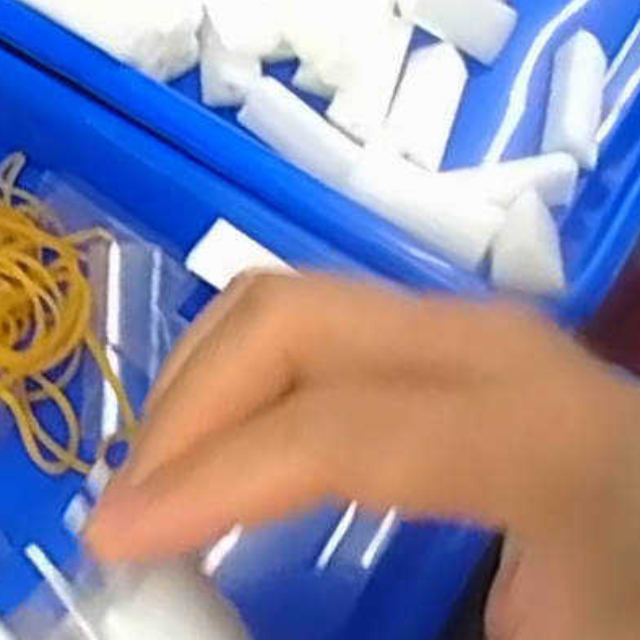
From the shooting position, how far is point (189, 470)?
0.686 ft

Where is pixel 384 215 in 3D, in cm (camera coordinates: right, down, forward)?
(1.9, -3.1, 35.9)

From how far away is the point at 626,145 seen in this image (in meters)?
0.406

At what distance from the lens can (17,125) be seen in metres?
0.377

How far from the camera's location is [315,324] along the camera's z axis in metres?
0.215

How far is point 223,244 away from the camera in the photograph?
1.147 ft

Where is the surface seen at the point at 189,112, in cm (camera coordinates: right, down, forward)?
(-4.0, -6.3, 36.2)

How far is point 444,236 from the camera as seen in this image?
35.7cm

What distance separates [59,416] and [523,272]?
0.138m

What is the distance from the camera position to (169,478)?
0.209 meters

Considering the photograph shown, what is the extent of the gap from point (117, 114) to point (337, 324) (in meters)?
0.174

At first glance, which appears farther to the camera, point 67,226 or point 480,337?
point 67,226

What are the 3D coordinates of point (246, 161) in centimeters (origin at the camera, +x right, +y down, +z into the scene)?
(-2.2, -4.7, 35.9)

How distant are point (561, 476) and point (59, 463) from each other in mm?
164

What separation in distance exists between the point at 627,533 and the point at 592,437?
21 mm

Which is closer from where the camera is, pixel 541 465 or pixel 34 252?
pixel 541 465

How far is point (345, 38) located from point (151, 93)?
0.069 m

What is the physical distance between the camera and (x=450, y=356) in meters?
0.219

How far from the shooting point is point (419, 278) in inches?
13.88
